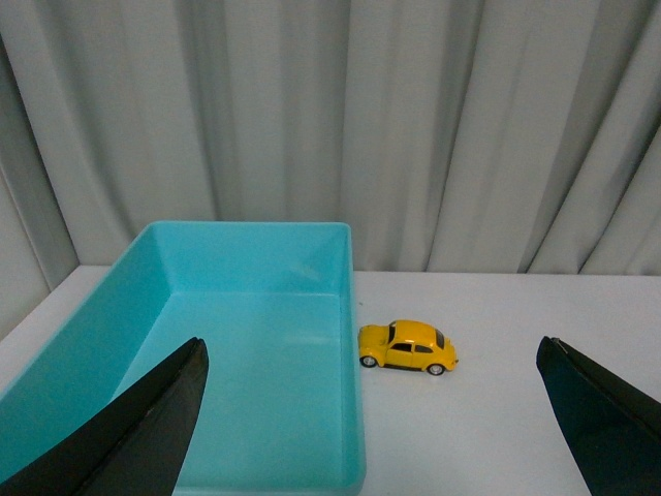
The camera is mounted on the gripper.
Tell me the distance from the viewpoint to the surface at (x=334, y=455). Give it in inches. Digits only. 13.6
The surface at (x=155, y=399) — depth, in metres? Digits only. 0.076
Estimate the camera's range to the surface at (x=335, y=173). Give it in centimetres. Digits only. 50.9
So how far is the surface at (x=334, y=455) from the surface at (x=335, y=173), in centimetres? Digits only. 31.5
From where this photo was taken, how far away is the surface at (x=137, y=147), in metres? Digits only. 0.492
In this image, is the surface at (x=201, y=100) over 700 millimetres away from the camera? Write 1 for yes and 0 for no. 0
